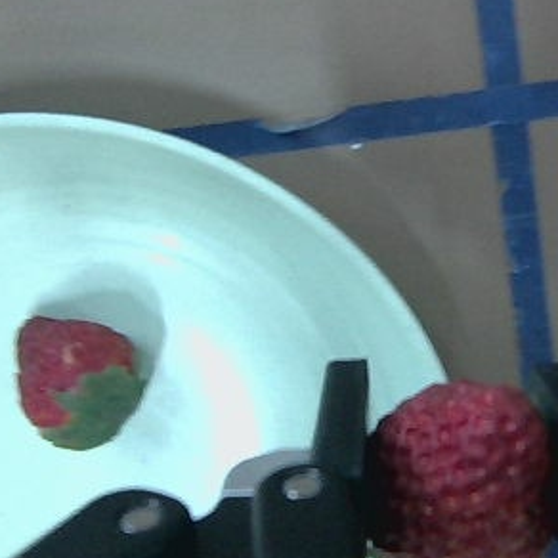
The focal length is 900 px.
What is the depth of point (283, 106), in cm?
22.9
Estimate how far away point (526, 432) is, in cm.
13.8
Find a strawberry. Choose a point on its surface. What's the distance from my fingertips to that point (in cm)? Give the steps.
Where the fingertips would meet: pixel (456, 418), depth ≈ 15.9 cm
Strawberry: pixel (81, 386), depth ≈ 21.6 cm
Forward = object depth − fingertip depth = 21.6 − 15.9 = 5.7 cm
Right of the fingertips ≈ -8.6 cm
Down from the fingertips ≈ 0.6 cm
Straight-line distance = √(forward² + right² + down²) = √(5.7² + (-8.6)² + 0.6²) = 10.3 cm
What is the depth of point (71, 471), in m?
0.253
